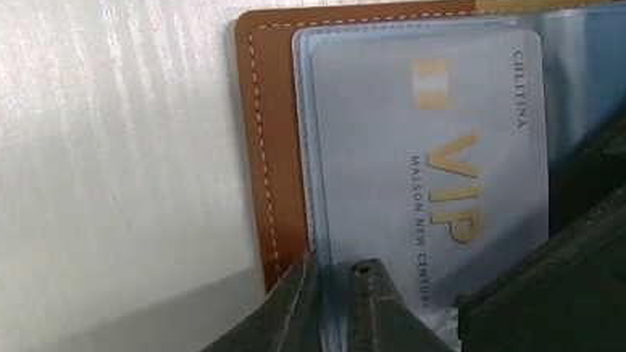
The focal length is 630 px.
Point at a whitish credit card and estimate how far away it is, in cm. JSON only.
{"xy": [423, 129], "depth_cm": 14.9}
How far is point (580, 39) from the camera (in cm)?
15.9
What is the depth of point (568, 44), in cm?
15.8
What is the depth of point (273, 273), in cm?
15.1
